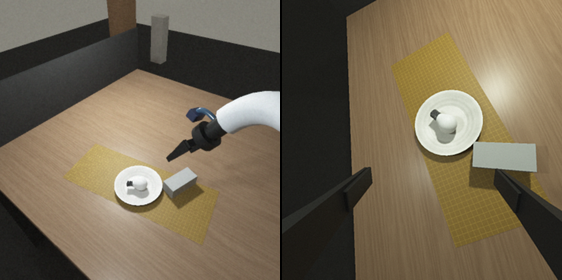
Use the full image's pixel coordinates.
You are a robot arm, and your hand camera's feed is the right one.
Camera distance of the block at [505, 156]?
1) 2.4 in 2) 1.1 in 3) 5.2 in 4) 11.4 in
4) 11.4 in
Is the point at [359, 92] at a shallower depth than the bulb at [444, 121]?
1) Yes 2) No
2) No
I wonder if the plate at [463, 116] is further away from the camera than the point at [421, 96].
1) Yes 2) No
2) No
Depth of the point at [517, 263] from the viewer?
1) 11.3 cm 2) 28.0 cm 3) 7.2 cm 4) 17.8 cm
2) 28.0 cm
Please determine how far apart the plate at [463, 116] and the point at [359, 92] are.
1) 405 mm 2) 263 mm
1) 405 mm
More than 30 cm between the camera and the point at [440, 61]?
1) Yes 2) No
1) Yes
